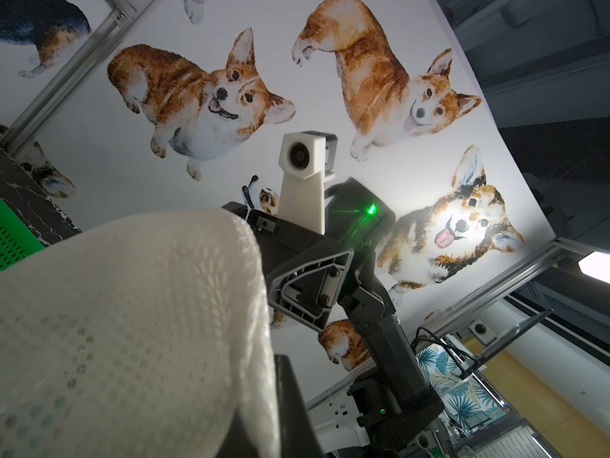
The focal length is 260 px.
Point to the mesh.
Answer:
(93, 336)

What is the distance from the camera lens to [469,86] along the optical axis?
2.092 feet

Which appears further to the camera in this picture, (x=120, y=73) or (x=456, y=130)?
(x=456, y=130)

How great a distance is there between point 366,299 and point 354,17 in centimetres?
57.2

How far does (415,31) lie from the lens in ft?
1.96

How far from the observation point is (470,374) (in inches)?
23.60

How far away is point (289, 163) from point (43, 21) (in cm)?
55.1

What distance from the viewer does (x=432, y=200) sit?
695 mm

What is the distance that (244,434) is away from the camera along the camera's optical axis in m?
0.06

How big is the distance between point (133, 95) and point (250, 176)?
322 mm

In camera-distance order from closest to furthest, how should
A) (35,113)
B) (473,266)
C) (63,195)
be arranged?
(35,113) < (63,195) < (473,266)

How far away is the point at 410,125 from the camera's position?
645 millimetres

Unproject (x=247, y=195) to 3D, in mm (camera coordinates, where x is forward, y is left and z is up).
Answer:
(644, 152, 82)

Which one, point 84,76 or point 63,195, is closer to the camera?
point 84,76

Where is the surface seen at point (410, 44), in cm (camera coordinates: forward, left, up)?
(60.3, -23.1, 38.9)

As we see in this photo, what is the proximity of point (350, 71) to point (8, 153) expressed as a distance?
82.7cm

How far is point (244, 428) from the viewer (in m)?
0.06

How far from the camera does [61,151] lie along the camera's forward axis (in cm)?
55.5
